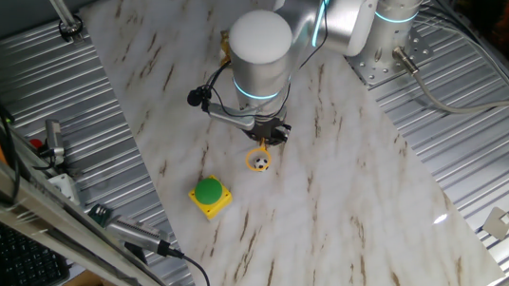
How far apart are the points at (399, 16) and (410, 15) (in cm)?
3.7
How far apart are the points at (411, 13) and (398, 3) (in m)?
0.065
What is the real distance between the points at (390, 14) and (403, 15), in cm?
3.0
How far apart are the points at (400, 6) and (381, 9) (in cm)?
5.1
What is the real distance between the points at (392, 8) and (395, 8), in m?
0.007
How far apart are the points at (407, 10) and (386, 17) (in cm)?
5.2
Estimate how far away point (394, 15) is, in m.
1.071
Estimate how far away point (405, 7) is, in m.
1.044
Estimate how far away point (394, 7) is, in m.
1.047
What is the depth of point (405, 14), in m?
1.070
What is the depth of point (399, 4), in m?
1.036
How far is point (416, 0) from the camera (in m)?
1.037
